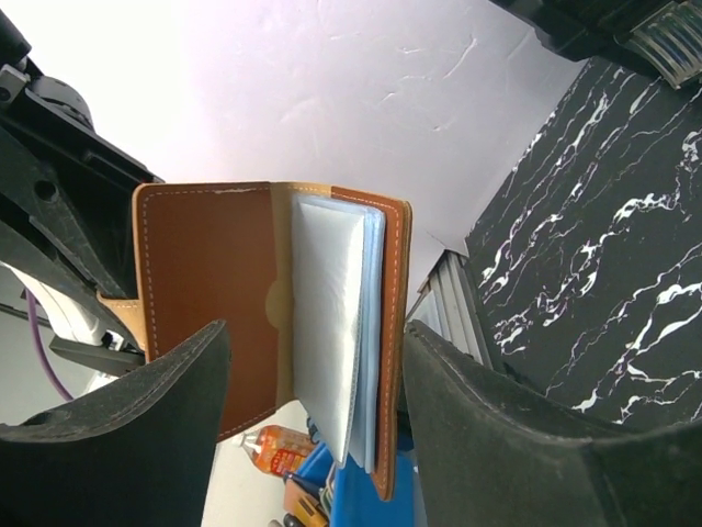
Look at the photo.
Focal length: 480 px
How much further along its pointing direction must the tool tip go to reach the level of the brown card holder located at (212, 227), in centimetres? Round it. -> 4cm forward.
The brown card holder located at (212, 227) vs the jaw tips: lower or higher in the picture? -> The brown card holder located at (212, 227) is higher in the picture.
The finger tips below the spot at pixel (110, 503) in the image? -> No.
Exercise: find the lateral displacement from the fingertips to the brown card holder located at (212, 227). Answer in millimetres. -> About 35mm to the left.
